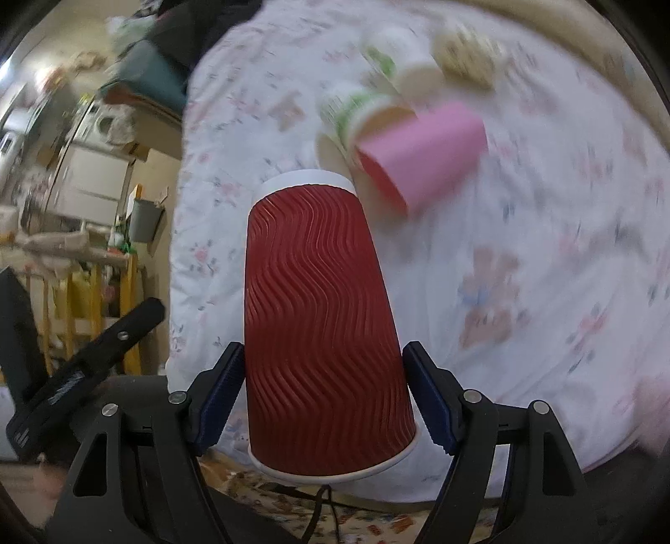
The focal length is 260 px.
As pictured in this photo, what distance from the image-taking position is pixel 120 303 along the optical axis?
118.8cm

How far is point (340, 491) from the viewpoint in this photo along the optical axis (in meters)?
0.196

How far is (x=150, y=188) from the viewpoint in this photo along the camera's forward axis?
4.979 ft

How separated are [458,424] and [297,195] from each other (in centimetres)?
10.5

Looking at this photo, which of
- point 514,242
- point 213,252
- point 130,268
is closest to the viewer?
point 514,242

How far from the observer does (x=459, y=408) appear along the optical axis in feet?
0.213

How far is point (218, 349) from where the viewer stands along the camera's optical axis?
0.262 metres

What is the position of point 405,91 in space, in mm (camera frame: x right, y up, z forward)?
(79, 181, 192)

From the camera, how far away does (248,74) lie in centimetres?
32.9

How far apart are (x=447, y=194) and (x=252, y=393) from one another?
19.6cm

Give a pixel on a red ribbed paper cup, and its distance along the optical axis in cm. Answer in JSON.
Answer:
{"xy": [323, 331], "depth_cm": 8.7}

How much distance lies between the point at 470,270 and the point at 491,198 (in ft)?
0.208

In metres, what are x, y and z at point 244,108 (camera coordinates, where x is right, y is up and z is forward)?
(-0.122, 0.258, 0.315)

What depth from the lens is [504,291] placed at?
0.157m

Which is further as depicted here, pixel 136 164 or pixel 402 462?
pixel 136 164

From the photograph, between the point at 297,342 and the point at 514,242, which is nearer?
the point at 297,342

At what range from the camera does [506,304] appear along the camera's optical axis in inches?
6.07

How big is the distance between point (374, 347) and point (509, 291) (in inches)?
5.38
